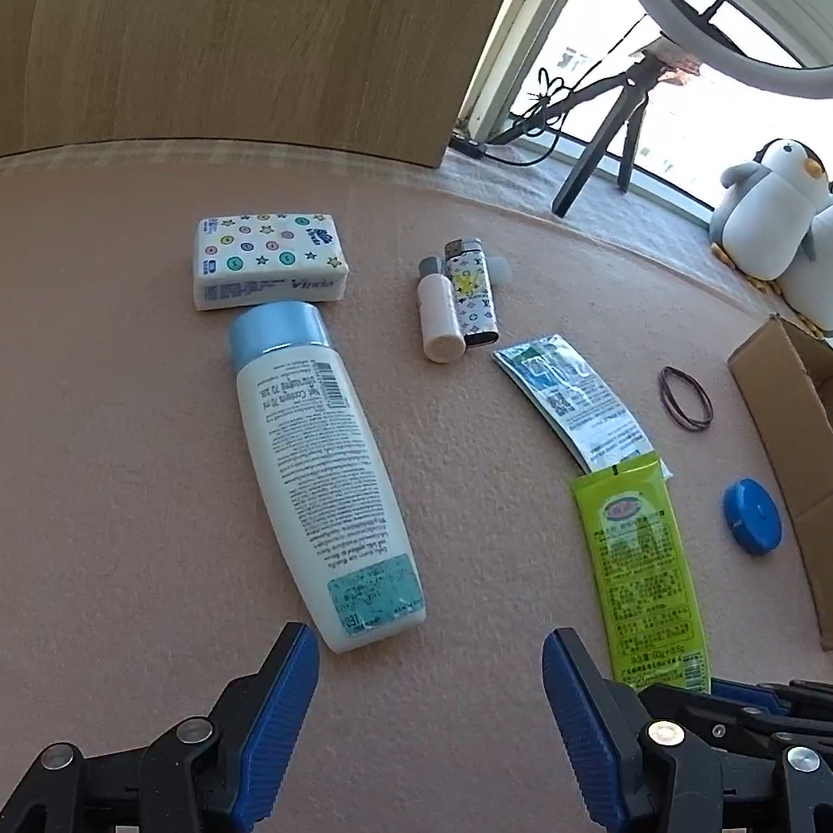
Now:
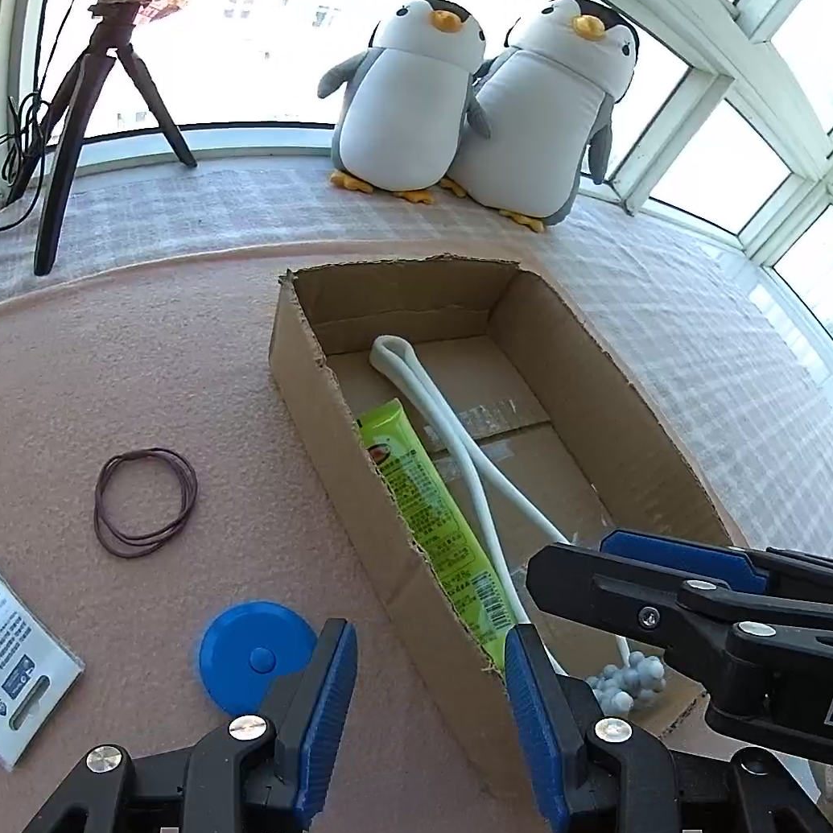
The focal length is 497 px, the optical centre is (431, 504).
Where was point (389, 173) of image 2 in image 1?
[751, 261]
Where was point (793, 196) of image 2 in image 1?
out of view
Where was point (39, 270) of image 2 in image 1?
[557, 212]
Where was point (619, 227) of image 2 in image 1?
out of view
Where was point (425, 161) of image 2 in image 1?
[775, 262]
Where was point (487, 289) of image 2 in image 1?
[825, 371]
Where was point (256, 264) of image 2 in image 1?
[696, 290]
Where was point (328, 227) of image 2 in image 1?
[722, 285]
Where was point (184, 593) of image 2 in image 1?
[713, 463]
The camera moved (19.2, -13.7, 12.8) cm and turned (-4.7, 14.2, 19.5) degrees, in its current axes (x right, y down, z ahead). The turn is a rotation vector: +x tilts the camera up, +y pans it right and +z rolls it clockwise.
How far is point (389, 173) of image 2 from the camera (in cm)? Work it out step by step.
In image 1: (751, 261)
Lens distortion: too large to triangulate
Depth ≈ 39.2 cm
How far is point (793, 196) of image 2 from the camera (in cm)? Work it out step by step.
In image 1: out of view, so can't triangulate
Depth ≈ 89.0 cm
